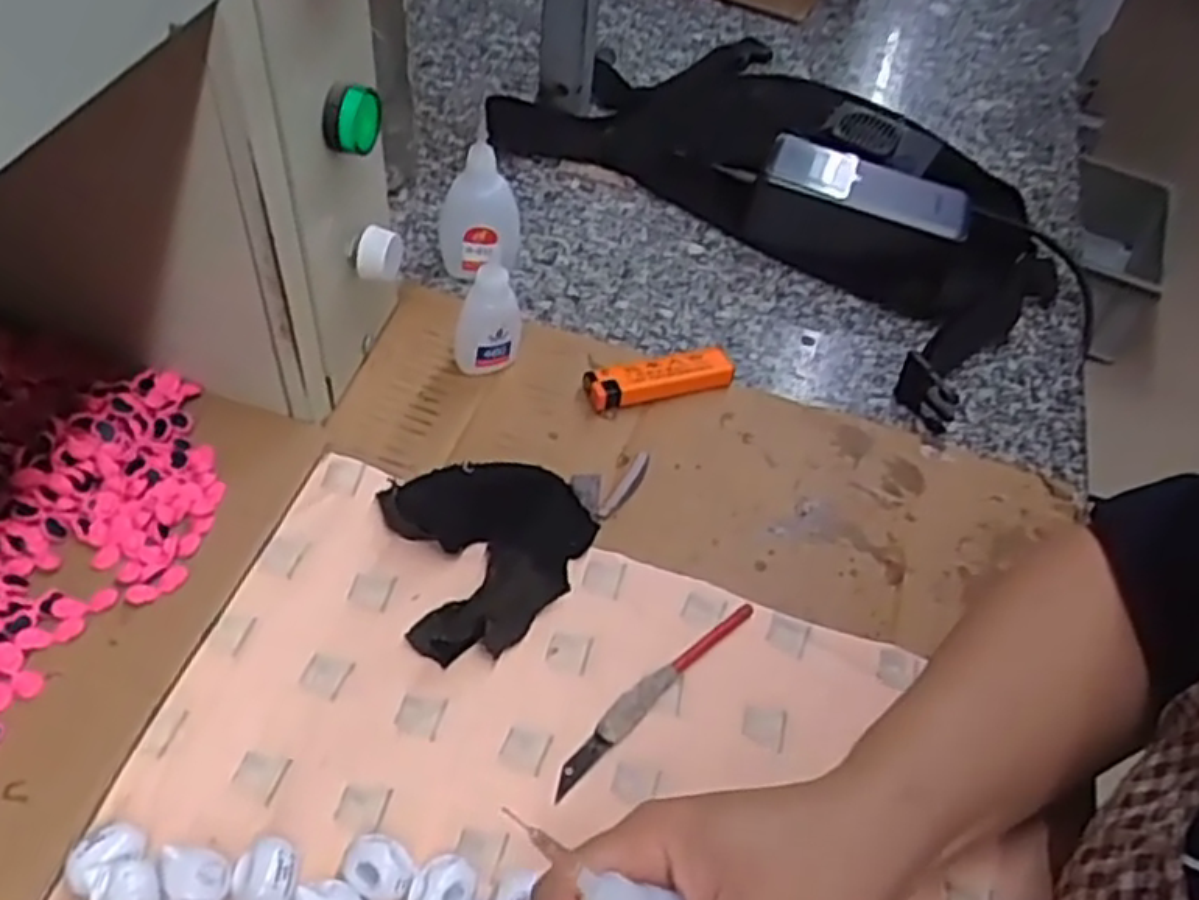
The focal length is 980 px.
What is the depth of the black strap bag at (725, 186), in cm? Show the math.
Opposite edges: (490, 98), (957, 403)
Actual size across the view ≈ 36.4 cm
Size in the image = √((957 − 490)² + (403 − 98)²) = 558 px
Distance from the camera = focal length × actual size ÷ size in the image = 980 × 36.4 ÷ 558 = 63.9 cm
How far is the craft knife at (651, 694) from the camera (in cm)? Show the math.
Opposite edges: (556, 792), (750, 604)
Actual size across the view ≈ 11.4 cm
Size in the image = √((750 − 556)² + (792 − 604)²) = 270 px
Distance from the camera = focal length × actual size ÷ size in the image = 980 × 11.4 ÷ 270 = 41.4 cm
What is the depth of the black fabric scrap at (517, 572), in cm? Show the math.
Opposite edges: (386, 524), (599, 524)
Actual size across the view ≈ 9.6 cm
Size in the image = 599 − 386 = 213 px
Distance from the camera = focal length × actual size ÷ size in the image = 980 × 9.6 ÷ 213 = 44.2 cm
